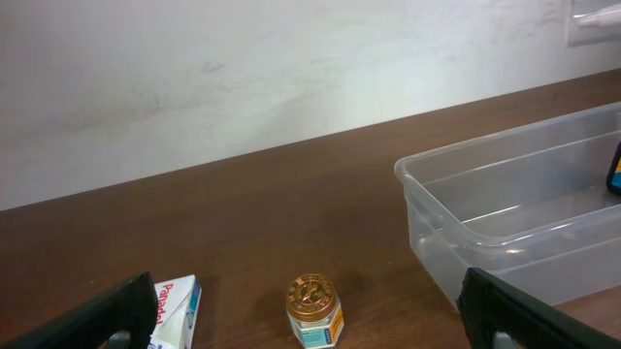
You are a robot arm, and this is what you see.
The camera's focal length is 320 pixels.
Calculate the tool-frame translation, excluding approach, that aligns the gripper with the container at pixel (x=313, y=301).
right by 0.2 centimetres, down by 11.7 centimetres
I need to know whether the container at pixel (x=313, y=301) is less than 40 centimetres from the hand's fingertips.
yep
